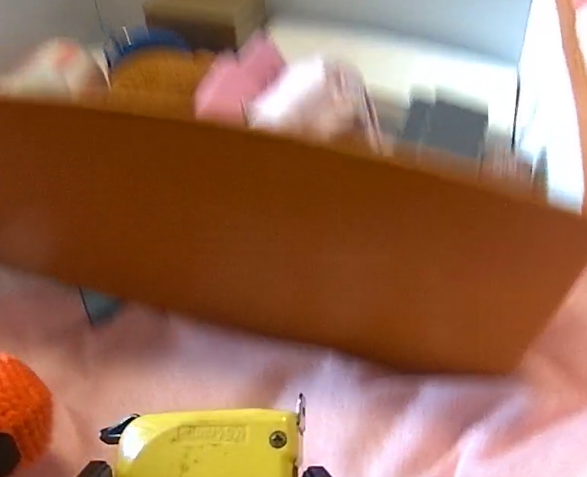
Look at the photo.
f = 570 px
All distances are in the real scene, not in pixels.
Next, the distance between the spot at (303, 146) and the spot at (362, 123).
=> I'd say 8.7 centimeters.
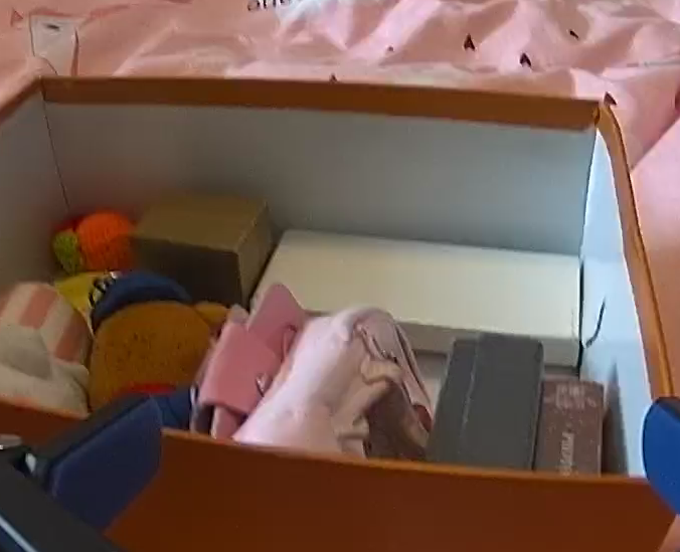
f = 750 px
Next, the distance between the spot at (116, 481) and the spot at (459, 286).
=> I'd say 26.6 centimeters.
